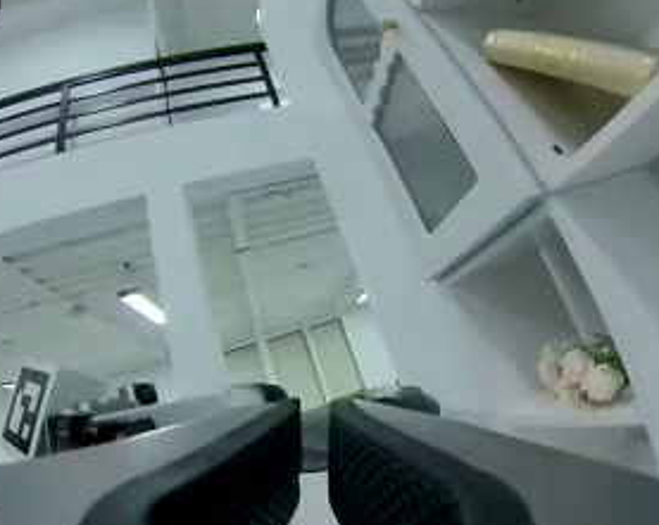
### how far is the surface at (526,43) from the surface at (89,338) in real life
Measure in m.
5.596 m.

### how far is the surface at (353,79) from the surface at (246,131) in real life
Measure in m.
1.518 m.

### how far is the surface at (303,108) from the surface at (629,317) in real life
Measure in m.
2.021 m.

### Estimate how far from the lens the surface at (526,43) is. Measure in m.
0.347 m.

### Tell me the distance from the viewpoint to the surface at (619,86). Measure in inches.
10.6 in.

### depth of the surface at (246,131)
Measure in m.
2.078 m.

